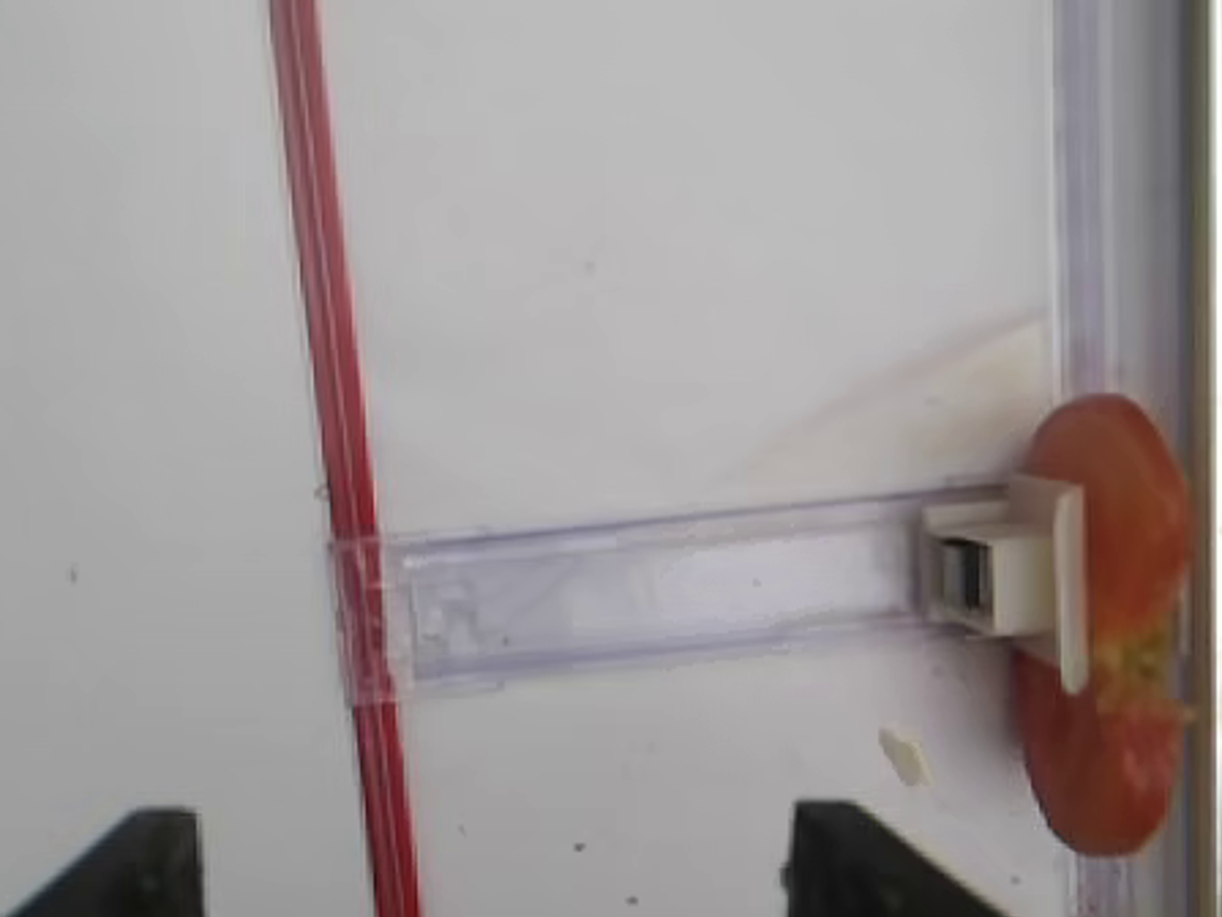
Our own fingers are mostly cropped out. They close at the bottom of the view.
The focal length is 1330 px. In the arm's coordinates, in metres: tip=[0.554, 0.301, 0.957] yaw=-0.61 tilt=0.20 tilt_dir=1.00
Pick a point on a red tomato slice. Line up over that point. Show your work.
Red tomato slice: pixel (1106, 743)
Spot straight below the gripper: (493, 566)
Gap right in the picture ≈ 0.119 m
Gap up in the picture ≈ -0.027 m
Picture right, in the arm's axes = (cos(yaw), sin(yaw)) = (cos(-0.61), sin(-0.61)) = (0.820, -0.573)
Picture up, in the arm's axes = (-sin(yaw), cos(yaw)) = (0.573, 0.820)
Move = gap right * picture right + gap up * picture up = 0.119 * (0.820, -0.573) + (-0.027) * (0.573, 0.820) = (0.082, -0.090) m
Target = tip + move = (0.554, 0.301) + (0.082, -0.090) = (0.636, 0.211) m
Distance to move = sqrt(0.082^2 + (-0.090)^2) = 0.122 m
Lined up already (within 0.02 m)? 0.122 >= 0.02, so no
